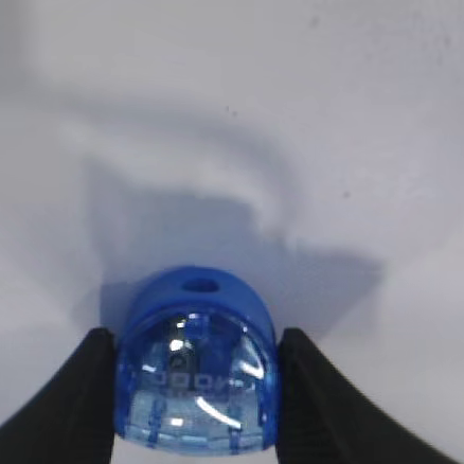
What gripper opening do I need for the blue pencil sharpener (centimetres)? Leave out the unit. 3.2
For this image, determine the depth of the blue pencil sharpener. Report lengths in centimetres. Leave out the unit. 10.4
